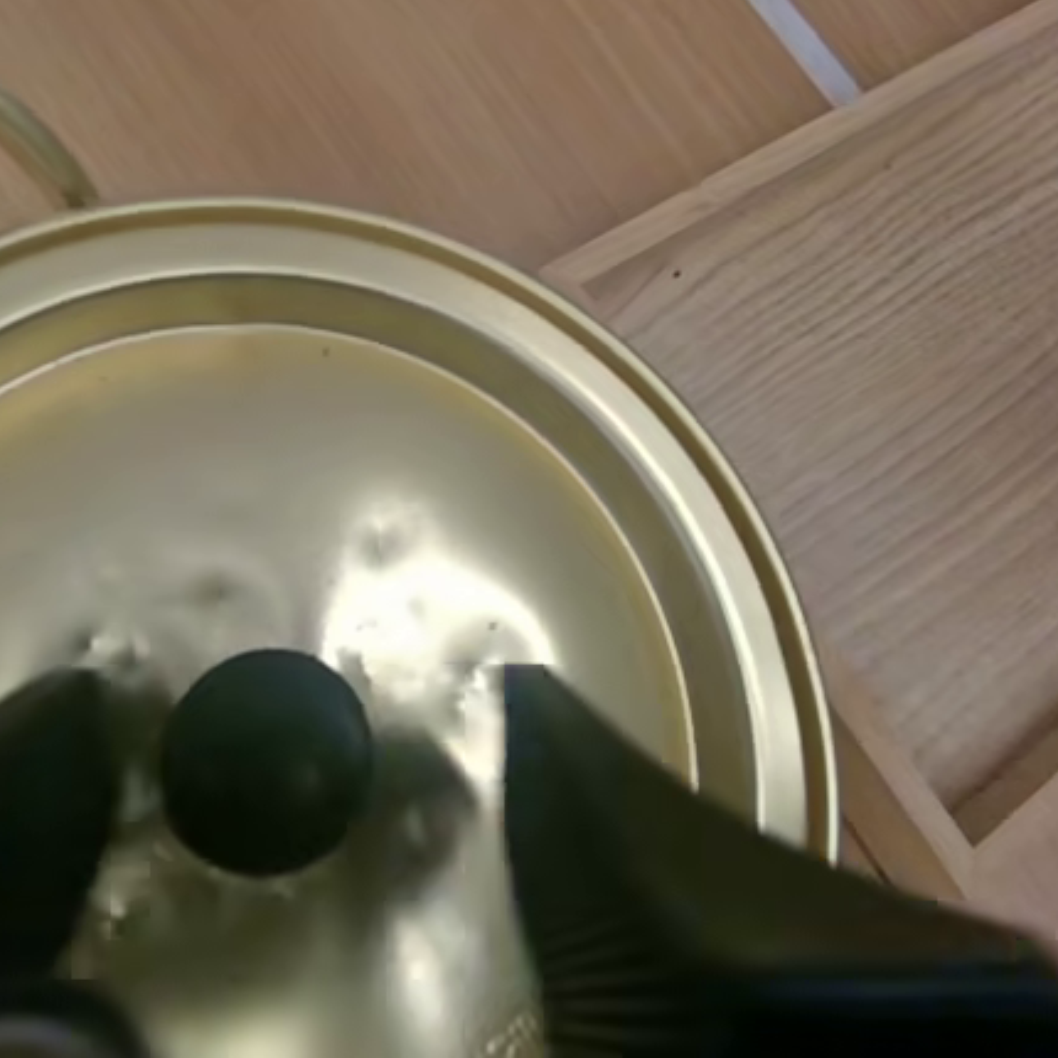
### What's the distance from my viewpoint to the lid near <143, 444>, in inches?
Approximately 5.6 inches.

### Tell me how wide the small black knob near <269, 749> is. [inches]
Approximately 0.9 inches.

